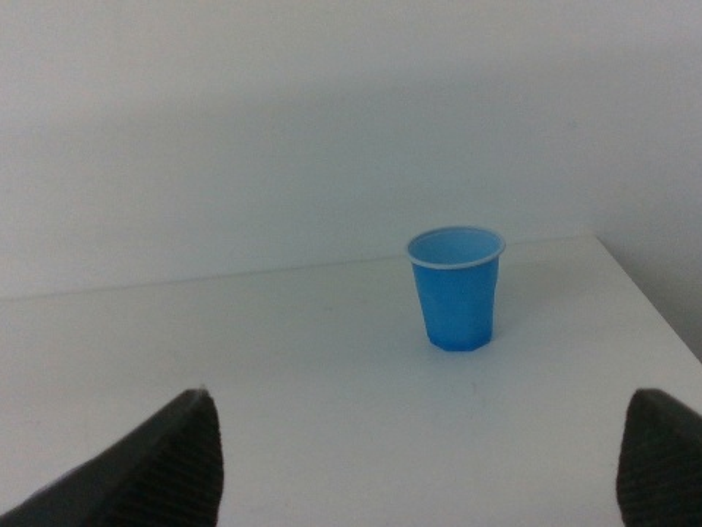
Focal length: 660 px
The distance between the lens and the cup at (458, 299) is 0.453 m.
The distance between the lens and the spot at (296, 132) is 0.604 m.
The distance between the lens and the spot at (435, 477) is 0.367 m.
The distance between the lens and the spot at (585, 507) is 0.333 m.
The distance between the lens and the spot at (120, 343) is 0.570 m.
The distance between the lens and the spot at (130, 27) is 0.568 m.
